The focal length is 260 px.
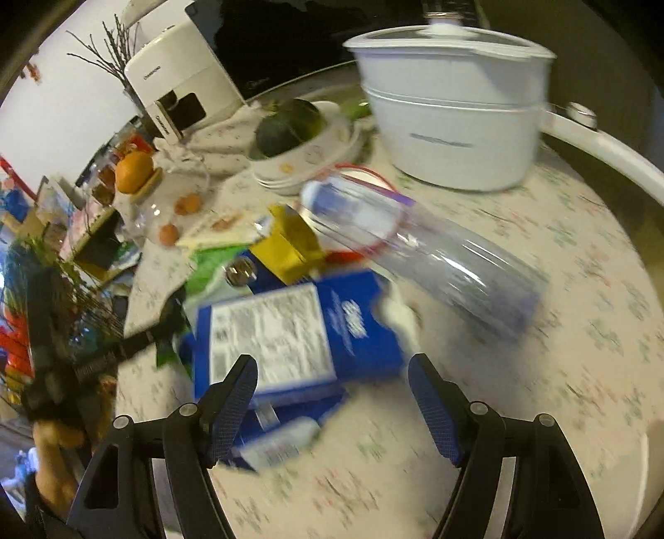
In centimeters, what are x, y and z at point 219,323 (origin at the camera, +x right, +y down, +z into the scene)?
(-9.3, 2.6, 19.3)

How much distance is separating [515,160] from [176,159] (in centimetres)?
62.5

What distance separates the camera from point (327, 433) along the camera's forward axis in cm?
18.6

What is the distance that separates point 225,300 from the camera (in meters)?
0.210

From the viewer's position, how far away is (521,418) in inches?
5.43

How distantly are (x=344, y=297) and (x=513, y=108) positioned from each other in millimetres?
231

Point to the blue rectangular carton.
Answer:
[291,332]

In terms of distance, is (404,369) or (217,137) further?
(217,137)

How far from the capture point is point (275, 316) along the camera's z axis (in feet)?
0.632

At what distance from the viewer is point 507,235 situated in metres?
0.211

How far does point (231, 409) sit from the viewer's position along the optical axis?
0.082 m

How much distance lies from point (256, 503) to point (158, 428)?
0.590 feet

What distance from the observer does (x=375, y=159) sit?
32.4cm

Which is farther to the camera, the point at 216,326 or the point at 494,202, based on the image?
the point at 494,202

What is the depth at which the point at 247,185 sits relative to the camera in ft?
1.326

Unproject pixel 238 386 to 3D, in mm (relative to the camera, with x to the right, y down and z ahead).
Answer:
(-37, 37, 91)

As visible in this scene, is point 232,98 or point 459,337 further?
point 232,98

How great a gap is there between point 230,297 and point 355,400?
0.453 ft

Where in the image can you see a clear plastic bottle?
[436,257]
